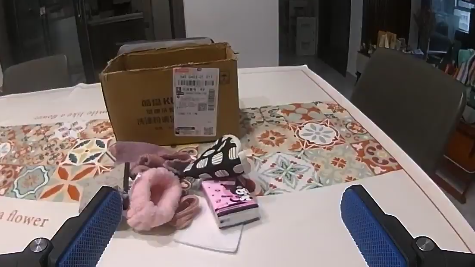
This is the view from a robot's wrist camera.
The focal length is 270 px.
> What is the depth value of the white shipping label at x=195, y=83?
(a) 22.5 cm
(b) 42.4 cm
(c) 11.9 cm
(b) 42.4 cm
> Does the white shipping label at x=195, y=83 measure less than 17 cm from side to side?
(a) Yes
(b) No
(a) Yes
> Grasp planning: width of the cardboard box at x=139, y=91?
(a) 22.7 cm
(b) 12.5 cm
(a) 22.7 cm
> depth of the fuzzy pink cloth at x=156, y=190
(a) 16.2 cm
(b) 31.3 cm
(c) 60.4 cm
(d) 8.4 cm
(b) 31.3 cm
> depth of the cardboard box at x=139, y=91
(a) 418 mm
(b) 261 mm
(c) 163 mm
(a) 418 mm
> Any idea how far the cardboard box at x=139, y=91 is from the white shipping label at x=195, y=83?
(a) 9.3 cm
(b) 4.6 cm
(a) 9.3 cm
